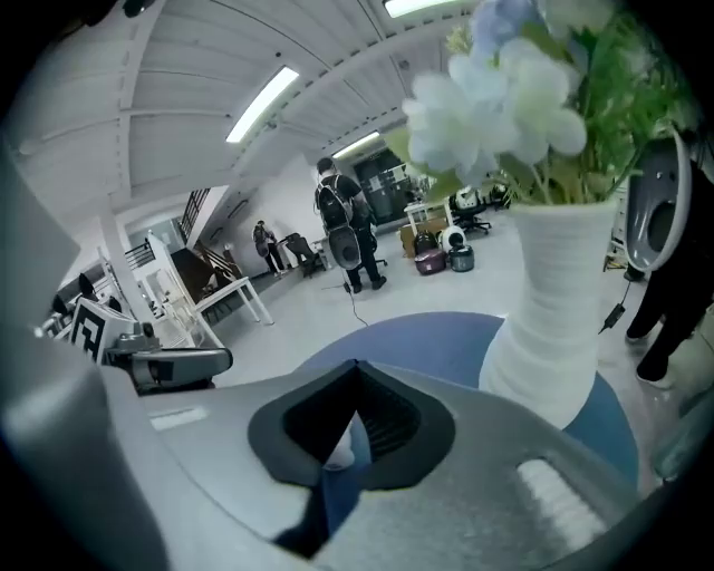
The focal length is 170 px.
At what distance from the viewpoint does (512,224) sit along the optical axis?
2.23 metres

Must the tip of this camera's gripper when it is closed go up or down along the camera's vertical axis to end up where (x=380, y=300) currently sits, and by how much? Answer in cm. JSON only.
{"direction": "down", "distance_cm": 16.6}

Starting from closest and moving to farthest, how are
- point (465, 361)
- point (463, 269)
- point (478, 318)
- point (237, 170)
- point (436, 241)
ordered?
point (465, 361)
point (478, 318)
point (463, 269)
point (436, 241)
point (237, 170)

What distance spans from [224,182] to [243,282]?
2.38m

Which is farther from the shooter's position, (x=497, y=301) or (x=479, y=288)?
(x=479, y=288)

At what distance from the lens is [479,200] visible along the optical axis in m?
2.31

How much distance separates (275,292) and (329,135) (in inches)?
145.80

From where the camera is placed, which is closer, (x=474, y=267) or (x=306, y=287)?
(x=474, y=267)

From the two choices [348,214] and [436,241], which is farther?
[436,241]

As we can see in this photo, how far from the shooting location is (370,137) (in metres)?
2.94

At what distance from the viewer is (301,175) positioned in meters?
3.36

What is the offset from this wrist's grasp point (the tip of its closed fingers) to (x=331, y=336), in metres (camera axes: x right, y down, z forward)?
(-0.243, 0.469, 1.397)

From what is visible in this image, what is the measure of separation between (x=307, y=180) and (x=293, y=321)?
10.127 feet

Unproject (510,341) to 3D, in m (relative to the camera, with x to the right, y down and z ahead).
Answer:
(0.101, 0.041, 0.087)

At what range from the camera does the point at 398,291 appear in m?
1.80

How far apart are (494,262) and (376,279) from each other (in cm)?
136.1

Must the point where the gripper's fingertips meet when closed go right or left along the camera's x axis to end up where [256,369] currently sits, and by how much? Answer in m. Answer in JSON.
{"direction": "left", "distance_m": 0.992}

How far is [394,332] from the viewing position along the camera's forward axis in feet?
1.01

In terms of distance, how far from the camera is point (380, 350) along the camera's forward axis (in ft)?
0.91

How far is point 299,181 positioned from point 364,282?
2910 millimetres

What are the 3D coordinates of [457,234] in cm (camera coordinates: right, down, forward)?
(116.2, -53.0, 178.6)

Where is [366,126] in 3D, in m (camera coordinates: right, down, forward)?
(0.171, -3.506, 3.075)

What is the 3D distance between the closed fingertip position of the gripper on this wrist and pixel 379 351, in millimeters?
187

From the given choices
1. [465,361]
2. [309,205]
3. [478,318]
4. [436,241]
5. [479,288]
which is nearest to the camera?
[465,361]

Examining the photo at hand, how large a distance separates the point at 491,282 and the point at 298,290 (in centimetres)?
308.4

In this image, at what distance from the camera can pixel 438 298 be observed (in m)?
1.42

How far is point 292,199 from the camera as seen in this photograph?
3.66 m
